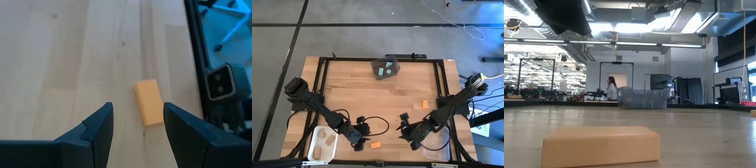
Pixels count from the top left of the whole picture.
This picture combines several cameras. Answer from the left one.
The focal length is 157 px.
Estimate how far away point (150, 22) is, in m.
0.29
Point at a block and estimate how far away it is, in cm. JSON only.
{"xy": [149, 102], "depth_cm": 21.8}
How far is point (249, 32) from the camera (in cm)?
159.0
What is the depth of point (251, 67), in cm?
142.5
